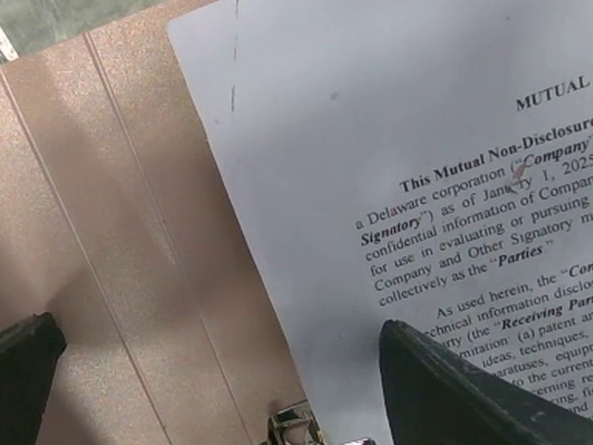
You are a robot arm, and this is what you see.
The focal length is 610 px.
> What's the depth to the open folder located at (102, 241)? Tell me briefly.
Maybe 14.1 centimeters.
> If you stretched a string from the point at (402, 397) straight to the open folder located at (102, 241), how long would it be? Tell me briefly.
Just about 7.7 centimeters.
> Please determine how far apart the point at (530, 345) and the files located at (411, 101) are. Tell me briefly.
The distance is about 7.0 centimeters.
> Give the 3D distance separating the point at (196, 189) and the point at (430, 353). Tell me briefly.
My estimate is 6.2 centimeters.
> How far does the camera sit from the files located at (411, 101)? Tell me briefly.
Estimated at 13.8 centimeters.
